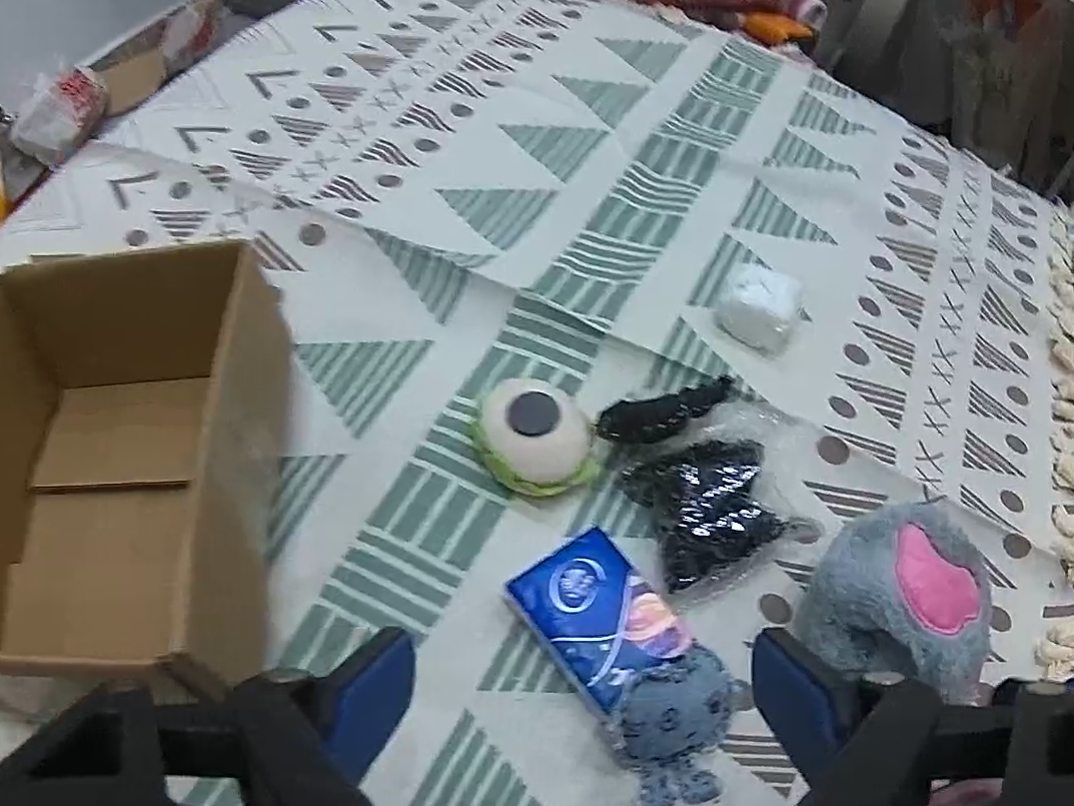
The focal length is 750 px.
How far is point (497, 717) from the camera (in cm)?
29.5
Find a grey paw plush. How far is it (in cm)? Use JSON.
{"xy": [896, 598], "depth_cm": 27.4}
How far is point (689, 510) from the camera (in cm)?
32.8
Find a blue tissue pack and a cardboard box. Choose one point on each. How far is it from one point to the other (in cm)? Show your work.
Blue tissue pack: at (591, 607), depth: about 30.2 cm
Cardboard box: at (79, 530), depth: about 31.2 cm
Difference in the image plane: about 25.8 cm
Depth difference = 31.2 - 30.2 = 1.0 cm
Distance = sqrt(difference in the image plane^2 + depth difference^2) = sqrt(25.8^2 + 1.0^2) = 25.8 cm
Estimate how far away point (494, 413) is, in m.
0.34
